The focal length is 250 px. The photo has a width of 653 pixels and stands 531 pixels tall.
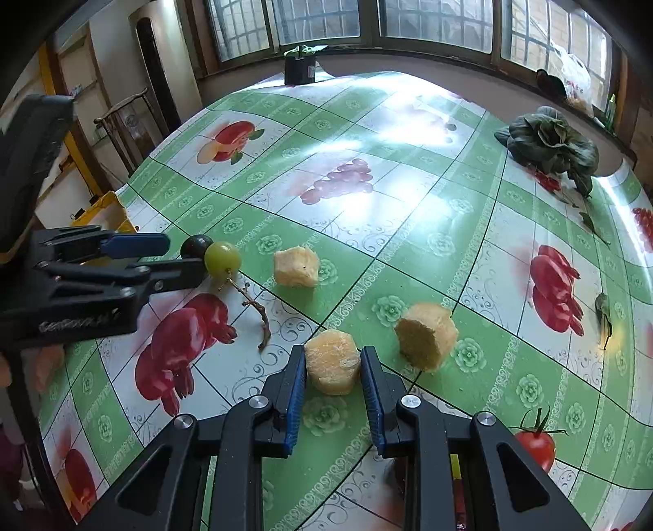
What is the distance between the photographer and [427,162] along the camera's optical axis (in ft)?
0.775

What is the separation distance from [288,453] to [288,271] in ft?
0.323

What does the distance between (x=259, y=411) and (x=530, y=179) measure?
0.366m

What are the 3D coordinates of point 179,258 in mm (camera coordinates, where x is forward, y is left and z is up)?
(190, 130, 28)

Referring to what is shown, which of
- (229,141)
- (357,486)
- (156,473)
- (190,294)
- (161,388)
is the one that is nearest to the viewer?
(156,473)

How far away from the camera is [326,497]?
91mm

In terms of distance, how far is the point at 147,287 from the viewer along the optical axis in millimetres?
105

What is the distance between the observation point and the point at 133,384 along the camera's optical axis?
127mm

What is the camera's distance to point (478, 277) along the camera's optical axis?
150 millimetres

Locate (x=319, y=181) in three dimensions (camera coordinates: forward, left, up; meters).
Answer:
(0.226, 0.008, 0.105)

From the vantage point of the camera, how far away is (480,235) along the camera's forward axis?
17.1 centimetres

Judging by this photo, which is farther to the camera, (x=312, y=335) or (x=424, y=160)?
(x=424, y=160)

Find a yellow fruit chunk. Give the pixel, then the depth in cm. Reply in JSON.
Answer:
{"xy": [332, 362], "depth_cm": 11.3}

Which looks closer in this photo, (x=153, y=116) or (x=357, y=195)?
(x=357, y=195)

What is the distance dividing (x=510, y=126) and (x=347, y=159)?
0.268m

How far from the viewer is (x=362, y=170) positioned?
23.1 cm

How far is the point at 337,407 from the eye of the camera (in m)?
0.117

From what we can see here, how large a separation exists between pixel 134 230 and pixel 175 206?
0.240ft
